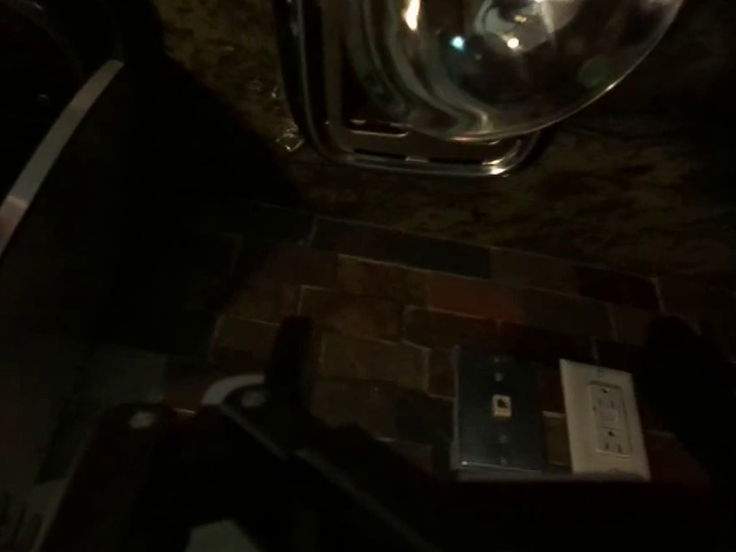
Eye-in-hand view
depth to the spot at (216, 347): 54 centimetres
depth reading for the spot at (472, 272): 66 centimetres
the spot at (529, 28) depth estimate: 23 centimetres
the spot at (111, 518) vs the spot at (501, 412) farther: The spot at (501, 412)
d(the spot at (38, 12), the spot at (501, 412)): 49 centimetres
farther from lens, the spot at (38, 12) or the spot at (497, 138): The spot at (38, 12)
dist the spot at (529, 28) to the spot at (472, 272): 43 centimetres
